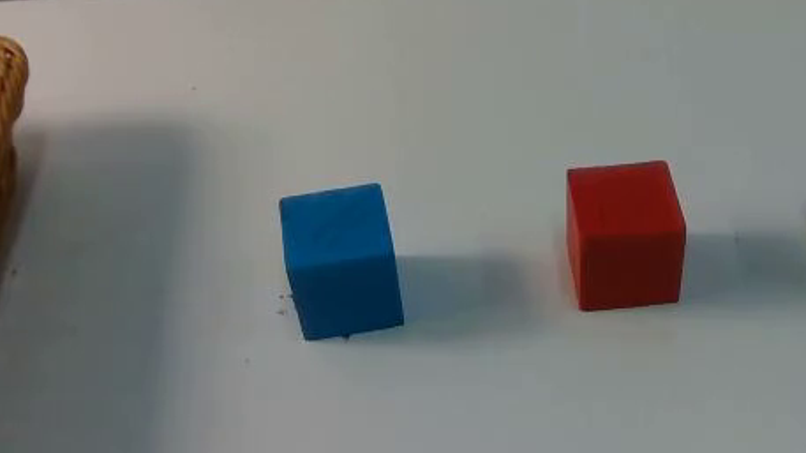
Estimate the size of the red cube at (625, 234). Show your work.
Actual span ≈ 7.0 cm
Opposite edges: (620, 164), (632, 308)
Span in the image = √((632 − 620)² + (308 − 164)²) = 144 px
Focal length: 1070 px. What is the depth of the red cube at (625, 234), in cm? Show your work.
Depth = focal length × actual span / span in the image = 1070 × 7.0 / 144 = 52.0 cm
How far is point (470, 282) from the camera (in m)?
0.547
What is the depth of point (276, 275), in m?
0.556
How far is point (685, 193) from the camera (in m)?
0.585
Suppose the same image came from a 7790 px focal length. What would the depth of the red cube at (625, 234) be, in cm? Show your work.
Depth = focal length × actual span / span in the image = 7790 × 7.0 / 144 = 378.7 cm
